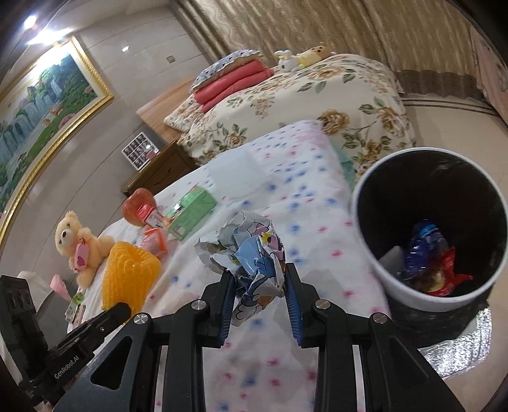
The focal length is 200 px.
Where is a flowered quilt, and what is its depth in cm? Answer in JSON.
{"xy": [351, 92], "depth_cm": 57.9}
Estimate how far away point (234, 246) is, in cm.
11.9
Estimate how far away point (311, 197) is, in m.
0.198
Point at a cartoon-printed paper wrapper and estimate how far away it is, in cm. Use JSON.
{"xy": [247, 246], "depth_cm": 11.2}
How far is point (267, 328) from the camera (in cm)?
13.2
